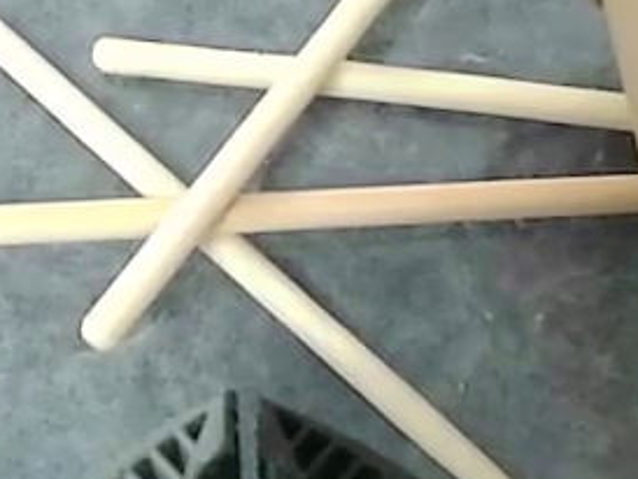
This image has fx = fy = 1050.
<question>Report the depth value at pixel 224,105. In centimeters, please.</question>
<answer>16.6</answer>
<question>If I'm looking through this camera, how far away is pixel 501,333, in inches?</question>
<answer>6.1</answer>
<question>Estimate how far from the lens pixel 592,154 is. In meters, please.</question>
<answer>0.163</answer>
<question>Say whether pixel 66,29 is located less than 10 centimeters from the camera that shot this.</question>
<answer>no</answer>
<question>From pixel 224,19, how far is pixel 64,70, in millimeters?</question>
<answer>27</answer>
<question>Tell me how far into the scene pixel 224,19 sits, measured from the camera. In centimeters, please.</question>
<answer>17.1</answer>
